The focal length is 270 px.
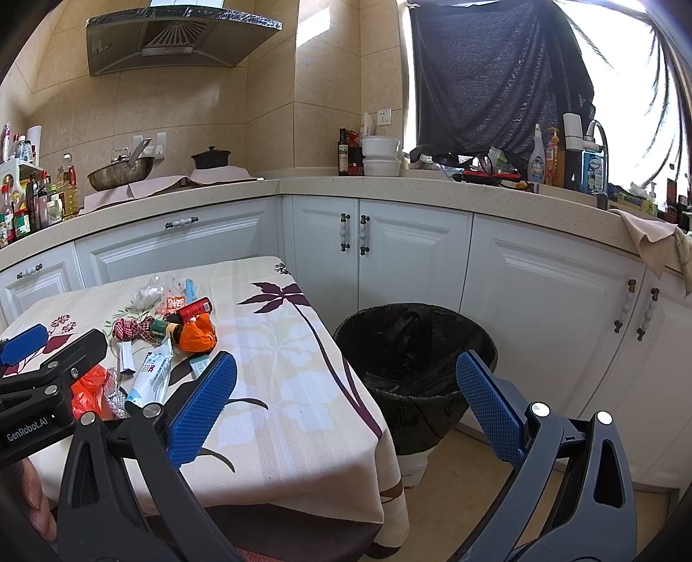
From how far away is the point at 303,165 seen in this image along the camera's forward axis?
3.650 ft

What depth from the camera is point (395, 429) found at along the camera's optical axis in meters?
0.327

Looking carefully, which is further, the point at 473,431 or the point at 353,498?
the point at 473,431

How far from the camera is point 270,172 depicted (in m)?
1.210

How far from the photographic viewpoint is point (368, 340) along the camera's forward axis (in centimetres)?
51.2

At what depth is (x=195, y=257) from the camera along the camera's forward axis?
820 millimetres

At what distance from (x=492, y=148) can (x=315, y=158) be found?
0.785 metres

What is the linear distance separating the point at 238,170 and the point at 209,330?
0.961 metres

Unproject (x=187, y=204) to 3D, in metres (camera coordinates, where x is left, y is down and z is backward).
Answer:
(0.519, -0.243, -0.734)

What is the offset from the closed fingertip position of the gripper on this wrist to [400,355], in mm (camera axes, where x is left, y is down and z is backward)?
(-112, 124, -412)

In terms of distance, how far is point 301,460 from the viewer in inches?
6.29

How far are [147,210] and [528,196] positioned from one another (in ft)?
3.278

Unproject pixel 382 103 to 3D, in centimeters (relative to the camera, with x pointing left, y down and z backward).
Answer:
(-18.6, -91.0, -116.3)

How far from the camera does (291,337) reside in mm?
308

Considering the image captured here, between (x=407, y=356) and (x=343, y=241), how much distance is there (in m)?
0.419

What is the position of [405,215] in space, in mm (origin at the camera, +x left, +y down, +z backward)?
(-151, -164, -669)

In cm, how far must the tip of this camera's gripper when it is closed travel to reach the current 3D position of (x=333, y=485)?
12.1

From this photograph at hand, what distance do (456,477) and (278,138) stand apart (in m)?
1.525

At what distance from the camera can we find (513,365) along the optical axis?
21.74 inches

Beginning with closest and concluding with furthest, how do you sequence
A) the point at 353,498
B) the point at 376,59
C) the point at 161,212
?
the point at 353,498
the point at 161,212
the point at 376,59

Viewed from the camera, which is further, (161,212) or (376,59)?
(376,59)

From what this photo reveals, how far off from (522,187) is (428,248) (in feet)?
1.211

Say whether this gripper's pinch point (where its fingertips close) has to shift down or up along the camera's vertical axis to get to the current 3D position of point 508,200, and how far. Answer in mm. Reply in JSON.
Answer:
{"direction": "up", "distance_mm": 194}

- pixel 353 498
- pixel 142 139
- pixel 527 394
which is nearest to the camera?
pixel 353 498

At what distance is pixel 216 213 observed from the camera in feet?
2.735

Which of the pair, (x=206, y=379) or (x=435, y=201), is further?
(x=435, y=201)

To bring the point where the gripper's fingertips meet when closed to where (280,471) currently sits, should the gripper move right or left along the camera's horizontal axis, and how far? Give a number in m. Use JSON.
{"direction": "left", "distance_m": 0.048}
